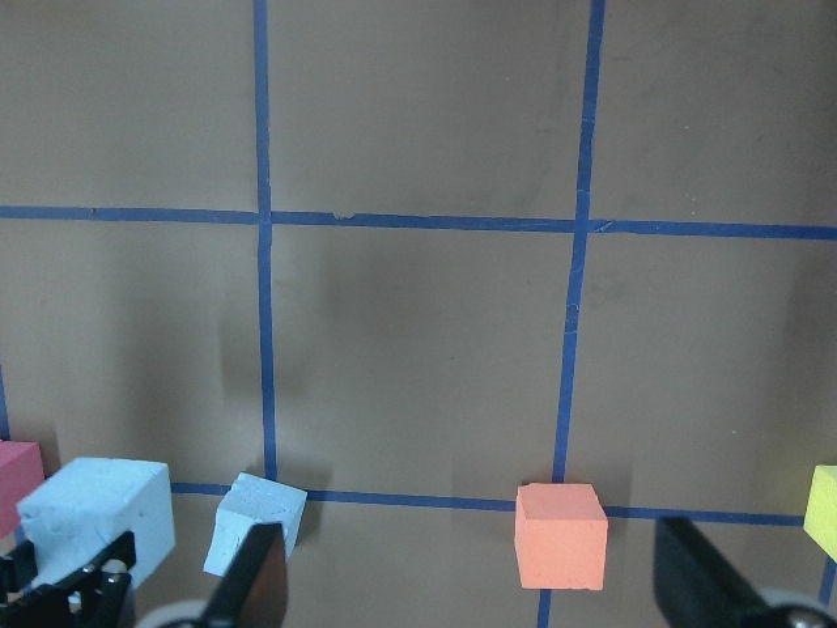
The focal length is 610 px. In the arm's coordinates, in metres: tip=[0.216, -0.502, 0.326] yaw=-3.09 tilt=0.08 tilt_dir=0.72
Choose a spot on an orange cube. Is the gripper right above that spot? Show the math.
Orange cube: at (563, 533)
Going straight down, the gripper lands at: (463, 319)
Gap right in the picture ≈ 0.074 m
Gap up in the picture ≈ -0.158 m
Picture right, in the arm's axes = (cos(yaw), sin(yaw)) = (cos(-3.09), sin(-3.09)) = (-0.999, -0.052)
Picture up, in the arm's axes = (-sin(yaw), cos(yaw)) = (0.052, -0.999)
Move = gap right × picture right + gap up × picture up = 0.074 × (-0.999, -0.052) + (-0.158) × (0.052, -0.999) = (-0.082, 0.154) m
Target = tip + move = (0.216, -0.502) + (-0.082, 0.154) = (0.134, -0.348) m
Distance to move = √((-0.082)² + 0.154²) = 0.174 m
Lined up (within 0.02 m)? 0.174 ≥ 0.02, so no
